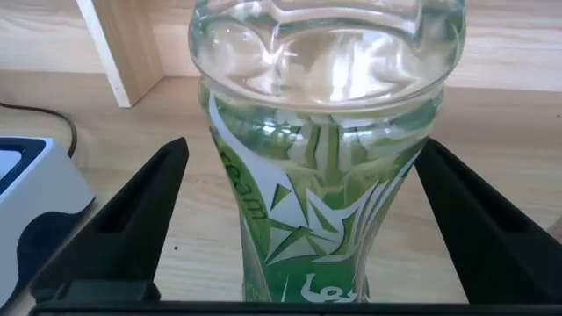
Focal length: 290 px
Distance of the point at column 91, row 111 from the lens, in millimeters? 377 millimeters
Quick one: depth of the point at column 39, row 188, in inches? 7.8 inches
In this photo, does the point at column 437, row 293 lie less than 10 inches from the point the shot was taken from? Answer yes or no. yes
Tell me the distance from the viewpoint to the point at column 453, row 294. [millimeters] 187 millimeters
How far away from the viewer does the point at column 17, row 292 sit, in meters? 0.187 meters
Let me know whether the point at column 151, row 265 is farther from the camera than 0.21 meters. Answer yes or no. no
